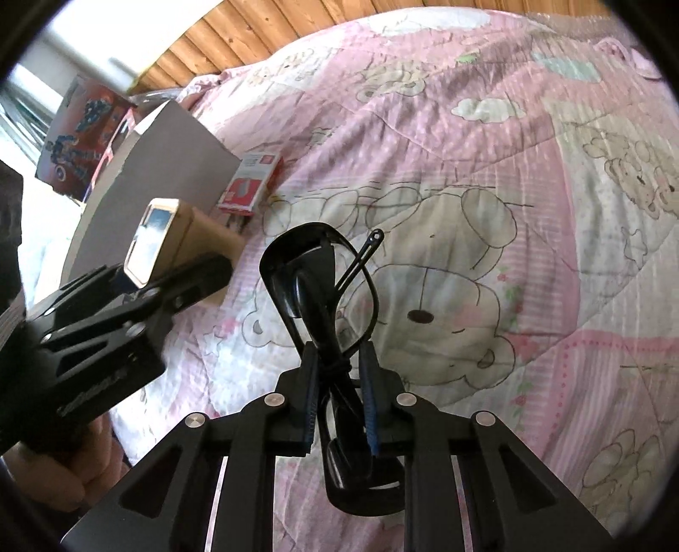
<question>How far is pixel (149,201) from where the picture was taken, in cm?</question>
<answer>20.1</answer>
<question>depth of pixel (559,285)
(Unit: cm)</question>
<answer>10.7</answer>
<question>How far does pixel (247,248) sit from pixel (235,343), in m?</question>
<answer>0.082</answer>
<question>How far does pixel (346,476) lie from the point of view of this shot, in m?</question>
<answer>0.088</answer>
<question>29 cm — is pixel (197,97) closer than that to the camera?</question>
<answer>No.</answer>
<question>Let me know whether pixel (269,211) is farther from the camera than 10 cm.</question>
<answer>Yes.</answer>
